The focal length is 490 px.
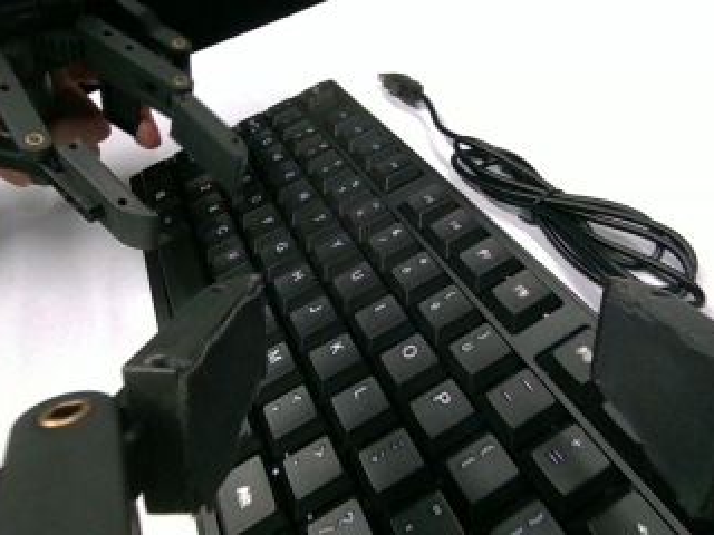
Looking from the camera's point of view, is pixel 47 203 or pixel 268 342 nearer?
pixel 268 342

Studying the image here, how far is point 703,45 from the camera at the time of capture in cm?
25.2

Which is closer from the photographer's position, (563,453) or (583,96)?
(563,453)

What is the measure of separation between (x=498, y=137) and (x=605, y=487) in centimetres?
17.7

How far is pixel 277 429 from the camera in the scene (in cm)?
14.2

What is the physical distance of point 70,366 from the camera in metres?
0.207

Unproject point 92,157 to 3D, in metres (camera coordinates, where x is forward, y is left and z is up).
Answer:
(0.189, 0.101, 0.042)

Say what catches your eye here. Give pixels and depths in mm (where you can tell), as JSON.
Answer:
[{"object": "keyboard", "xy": [378, 277], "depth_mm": 179}, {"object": "bundled cable", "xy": [565, 217]}]

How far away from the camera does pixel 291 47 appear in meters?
0.378

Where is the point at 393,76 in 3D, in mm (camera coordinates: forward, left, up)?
(292, -23, 115)

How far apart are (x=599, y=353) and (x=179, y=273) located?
0.541 ft

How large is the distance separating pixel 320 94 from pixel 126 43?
100 millimetres

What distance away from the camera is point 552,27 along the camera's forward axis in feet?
0.996

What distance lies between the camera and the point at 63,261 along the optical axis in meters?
0.259

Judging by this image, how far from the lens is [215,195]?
234mm

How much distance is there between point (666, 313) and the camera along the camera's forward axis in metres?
0.075

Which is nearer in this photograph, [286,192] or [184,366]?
[184,366]

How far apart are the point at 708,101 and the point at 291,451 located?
0.243m
